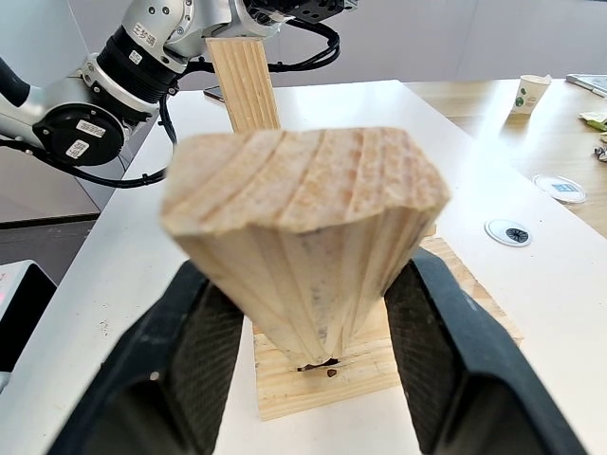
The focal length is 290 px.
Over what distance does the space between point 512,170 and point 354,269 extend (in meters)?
0.602

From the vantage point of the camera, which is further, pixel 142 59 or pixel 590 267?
pixel 590 267

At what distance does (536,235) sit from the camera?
0.401 m

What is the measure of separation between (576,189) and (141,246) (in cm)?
70.0

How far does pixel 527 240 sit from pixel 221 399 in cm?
45.6

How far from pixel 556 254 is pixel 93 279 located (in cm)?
58.1

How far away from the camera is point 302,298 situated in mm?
66

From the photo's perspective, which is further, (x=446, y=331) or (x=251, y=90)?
(x=251, y=90)

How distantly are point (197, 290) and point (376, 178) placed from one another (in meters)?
0.046

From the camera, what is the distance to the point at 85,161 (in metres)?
0.284

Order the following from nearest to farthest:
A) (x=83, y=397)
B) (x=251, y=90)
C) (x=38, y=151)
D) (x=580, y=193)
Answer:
(x=83, y=397) < (x=251, y=90) < (x=38, y=151) < (x=580, y=193)

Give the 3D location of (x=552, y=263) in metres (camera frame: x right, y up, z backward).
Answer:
(0.307, -0.032, -0.364)

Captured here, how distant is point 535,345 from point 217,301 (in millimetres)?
337

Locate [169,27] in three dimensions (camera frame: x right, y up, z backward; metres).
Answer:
(-0.118, 0.178, -0.242)

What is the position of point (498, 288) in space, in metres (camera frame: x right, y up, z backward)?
(0.219, -0.059, -0.335)

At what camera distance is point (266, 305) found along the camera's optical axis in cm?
6.9

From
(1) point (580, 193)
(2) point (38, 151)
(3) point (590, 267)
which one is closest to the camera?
(2) point (38, 151)

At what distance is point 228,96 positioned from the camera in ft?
0.628

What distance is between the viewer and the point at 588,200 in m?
0.475

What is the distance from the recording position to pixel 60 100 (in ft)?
0.806

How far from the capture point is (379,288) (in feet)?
0.245

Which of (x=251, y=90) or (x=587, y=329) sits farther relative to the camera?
(x=587, y=329)

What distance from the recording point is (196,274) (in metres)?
0.069
